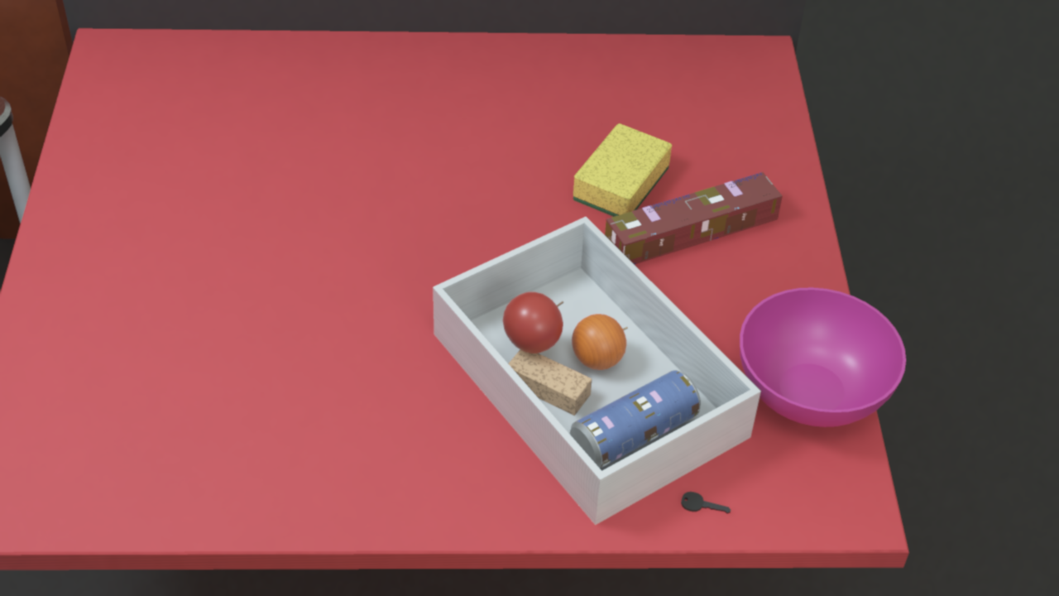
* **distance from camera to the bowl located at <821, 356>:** 1.66m.
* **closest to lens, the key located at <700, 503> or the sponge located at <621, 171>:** The key.
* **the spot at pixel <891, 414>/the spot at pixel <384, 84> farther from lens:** The spot at pixel <891, 414>.
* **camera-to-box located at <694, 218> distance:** 1.76m.
